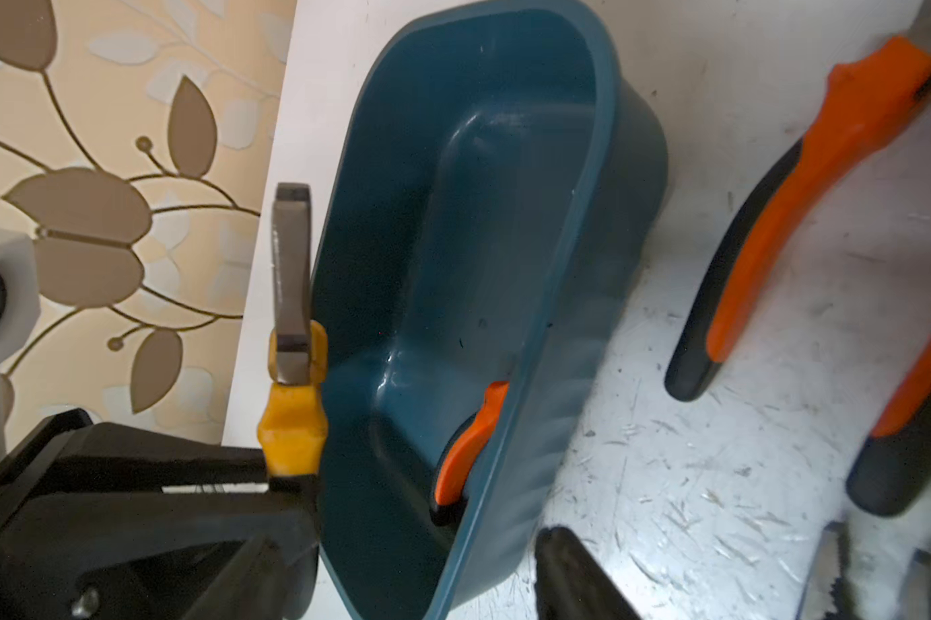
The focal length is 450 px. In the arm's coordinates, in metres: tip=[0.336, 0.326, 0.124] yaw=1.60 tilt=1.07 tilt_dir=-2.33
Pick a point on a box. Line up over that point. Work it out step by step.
Box: at (515, 187)
Going straight down, the gripper lands at: (660, 499)
Gap right in the picture ≈ -0.050 m
Gap up in the picture ≈ 0.131 m
Picture right, in the arm's axes = (cos(yaw), sin(yaw)) = (cos(1.60), sin(1.60)) = (-0.029, 1.000)
Picture up, in the arm's axes = (-sin(yaw), cos(yaw)) = (-1.000, -0.029)
Move = gap right * picture right + gap up * picture up = -0.050 * (-0.029, 1.000) + 0.131 * (-1.000, -0.029) = (-0.130, -0.054) m
Goal = tip + move = (0.336, 0.326) + (-0.130, -0.054) = (0.206, 0.272) m
Distance to move = sqrt((-0.130)^2 + (-0.054)^2) = 0.141 m
Lined up already (within 0.02 m)? 0.141 >= 0.02, so no
